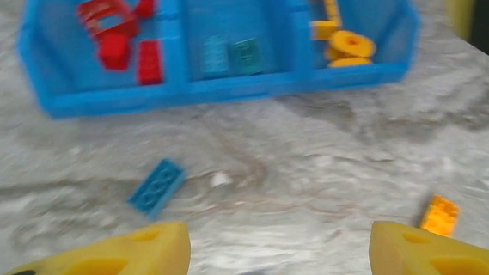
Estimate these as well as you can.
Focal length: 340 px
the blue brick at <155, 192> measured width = 3.5 cm
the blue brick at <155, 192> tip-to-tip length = 6.0 cm
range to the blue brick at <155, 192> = 36.9 cm
